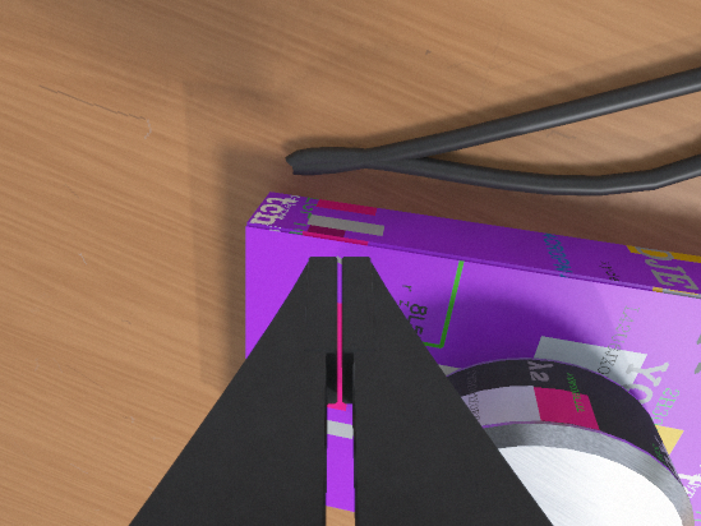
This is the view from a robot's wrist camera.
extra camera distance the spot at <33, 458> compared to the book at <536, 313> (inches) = 5.0
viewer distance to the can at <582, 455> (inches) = 5.5
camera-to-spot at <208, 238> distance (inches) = 7.7
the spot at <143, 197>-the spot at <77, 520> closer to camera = spot at <143, 197>
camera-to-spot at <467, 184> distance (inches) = 6.6
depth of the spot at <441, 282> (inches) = 6.3
